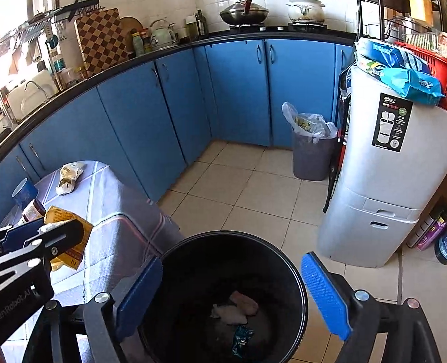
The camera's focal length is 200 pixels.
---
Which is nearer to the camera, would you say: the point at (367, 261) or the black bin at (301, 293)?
The black bin at (301, 293).
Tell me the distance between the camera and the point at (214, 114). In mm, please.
1363 millimetres.
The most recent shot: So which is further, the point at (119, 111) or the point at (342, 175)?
The point at (119, 111).
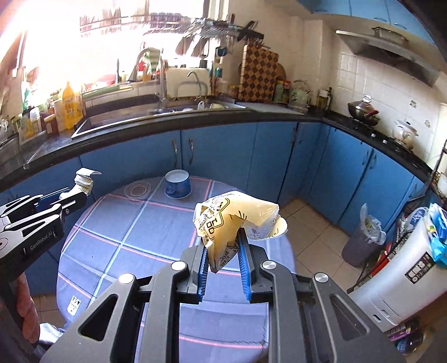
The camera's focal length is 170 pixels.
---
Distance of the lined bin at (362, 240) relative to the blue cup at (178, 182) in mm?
1140 millimetres.
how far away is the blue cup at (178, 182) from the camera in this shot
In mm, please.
464 millimetres.
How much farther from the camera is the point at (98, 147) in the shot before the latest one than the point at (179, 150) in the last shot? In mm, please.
93 millimetres.
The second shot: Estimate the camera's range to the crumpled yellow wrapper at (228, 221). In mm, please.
105 millimetres.
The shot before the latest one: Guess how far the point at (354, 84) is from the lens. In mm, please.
378 millimetres.
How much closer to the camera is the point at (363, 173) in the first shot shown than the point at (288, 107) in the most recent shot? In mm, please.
818 millimetres.
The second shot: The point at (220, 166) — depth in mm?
775 millimetres.
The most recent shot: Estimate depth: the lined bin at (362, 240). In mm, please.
810 millimetres.
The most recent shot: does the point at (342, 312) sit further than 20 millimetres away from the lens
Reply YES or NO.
YES.
